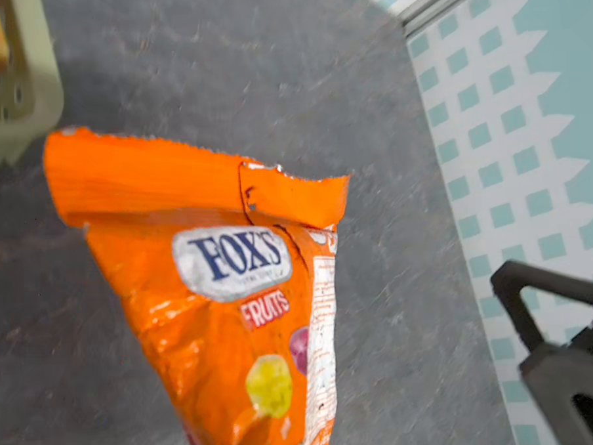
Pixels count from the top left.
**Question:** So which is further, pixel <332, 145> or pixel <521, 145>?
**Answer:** Pixel <521, 145>

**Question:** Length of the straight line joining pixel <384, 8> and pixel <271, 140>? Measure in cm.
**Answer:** About 39.5 cm

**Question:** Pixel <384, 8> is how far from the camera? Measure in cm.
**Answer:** About 68.8 cm

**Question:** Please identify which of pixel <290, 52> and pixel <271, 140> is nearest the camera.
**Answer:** Pixel <271, 140>

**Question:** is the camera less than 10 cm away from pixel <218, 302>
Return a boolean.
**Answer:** True

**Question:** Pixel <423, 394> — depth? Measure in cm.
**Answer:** About 45.1 cm

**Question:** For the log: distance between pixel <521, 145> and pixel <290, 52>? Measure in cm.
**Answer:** About 39.1 cm

